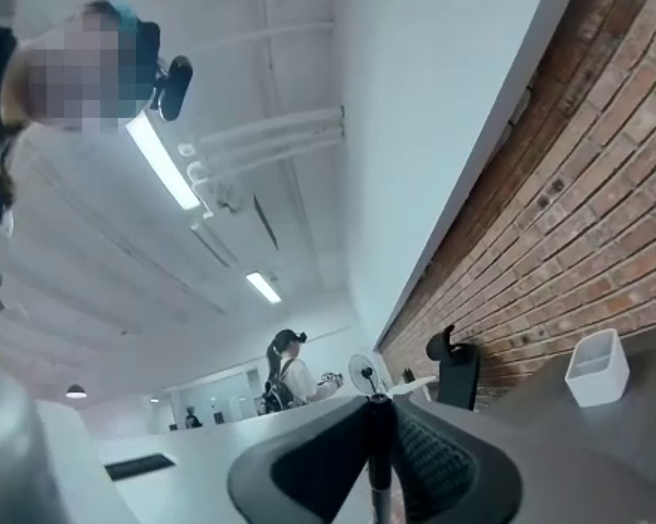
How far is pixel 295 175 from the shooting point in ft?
8.42

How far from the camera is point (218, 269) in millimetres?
4056

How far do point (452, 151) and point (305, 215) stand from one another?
261.8 centimetres

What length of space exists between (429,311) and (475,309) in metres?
0.57

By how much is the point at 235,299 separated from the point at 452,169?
17.269 ft

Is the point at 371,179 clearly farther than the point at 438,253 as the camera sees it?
Yes

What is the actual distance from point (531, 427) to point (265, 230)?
9.354 ft

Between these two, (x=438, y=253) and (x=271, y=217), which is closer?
(x=438, y=253)

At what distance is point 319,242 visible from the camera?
3.76 m

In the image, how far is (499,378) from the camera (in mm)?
818

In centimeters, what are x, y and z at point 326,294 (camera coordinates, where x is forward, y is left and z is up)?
(540.5, 5.0, -78.1)

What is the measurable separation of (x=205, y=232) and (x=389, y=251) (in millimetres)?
2007

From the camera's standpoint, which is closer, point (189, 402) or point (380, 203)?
point (380, 203)

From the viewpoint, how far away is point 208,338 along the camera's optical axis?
525.9 cm

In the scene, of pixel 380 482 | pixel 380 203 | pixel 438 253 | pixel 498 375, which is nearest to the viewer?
pixel 380 482

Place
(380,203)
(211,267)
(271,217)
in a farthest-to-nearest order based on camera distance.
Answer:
(211,267)
(271,217)
(380,203)

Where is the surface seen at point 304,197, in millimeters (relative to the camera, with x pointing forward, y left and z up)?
(2887, 314, 809)

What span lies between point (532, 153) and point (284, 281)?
461.2 cm

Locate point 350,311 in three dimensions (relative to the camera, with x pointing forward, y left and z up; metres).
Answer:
(5.134, -0.496, -1.141)

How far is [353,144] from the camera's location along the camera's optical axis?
1701 mm

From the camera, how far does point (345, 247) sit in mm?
3547

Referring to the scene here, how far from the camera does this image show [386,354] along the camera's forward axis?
3.72 meters

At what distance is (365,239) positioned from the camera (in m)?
2.20
